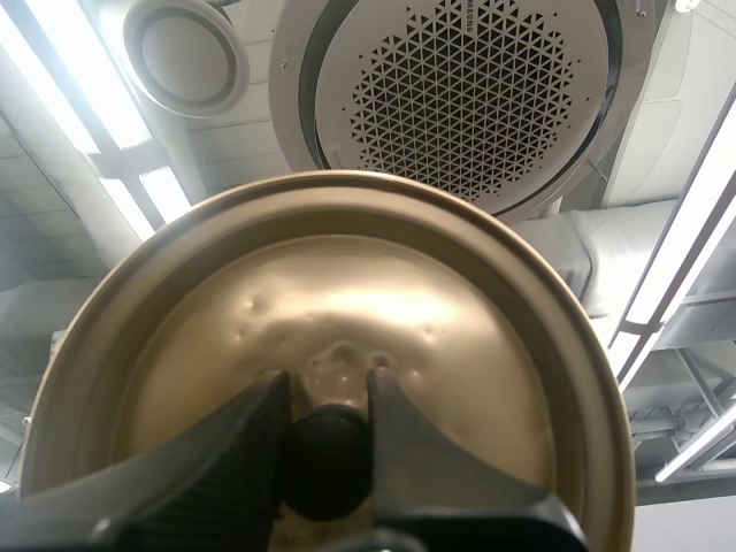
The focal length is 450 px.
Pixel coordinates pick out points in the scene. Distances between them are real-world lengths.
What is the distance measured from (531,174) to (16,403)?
294.2 cm

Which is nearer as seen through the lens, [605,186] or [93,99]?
[93,99]

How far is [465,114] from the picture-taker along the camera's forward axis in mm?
1167

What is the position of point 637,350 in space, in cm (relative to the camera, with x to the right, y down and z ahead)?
(121.0, 34.9, 205.3)

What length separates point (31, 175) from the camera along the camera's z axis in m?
2.295

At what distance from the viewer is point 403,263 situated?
0.505ft

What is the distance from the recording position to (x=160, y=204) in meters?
1.460

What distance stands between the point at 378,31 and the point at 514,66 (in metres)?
0.340

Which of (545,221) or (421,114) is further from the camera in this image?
(545,221)

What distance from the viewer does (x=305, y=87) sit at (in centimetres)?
110.5

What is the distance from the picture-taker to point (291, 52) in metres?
1.045

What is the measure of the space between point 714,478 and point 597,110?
3681 millimetres

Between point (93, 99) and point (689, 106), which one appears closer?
point (93, 99)

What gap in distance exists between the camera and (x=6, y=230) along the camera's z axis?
2.533 metres

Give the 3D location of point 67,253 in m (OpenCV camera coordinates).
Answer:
(-1.875, -0.129, 2.688)

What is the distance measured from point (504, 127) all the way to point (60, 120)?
1205mm

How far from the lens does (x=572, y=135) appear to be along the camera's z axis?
124.5cm
